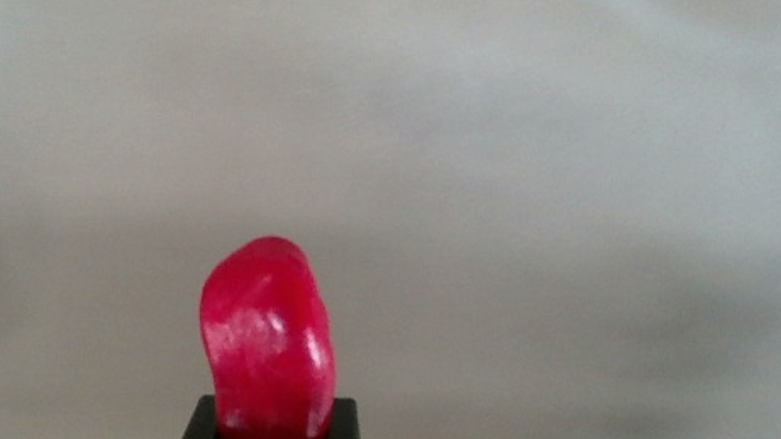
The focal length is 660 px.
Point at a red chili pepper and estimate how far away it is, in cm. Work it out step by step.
Position in the image: (265, 322)
Opposite edges: (219, 424), (328, 424)
Size in the image = 328 - 219 = 109 px
Real size ≈ 2.3 cm
Distance = focal length · real size / size in the image = 660 · 2.3 / 109 = 13.9 cm
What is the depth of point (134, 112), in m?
0.376
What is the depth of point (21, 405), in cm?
40.1
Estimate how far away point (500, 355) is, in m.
0.492
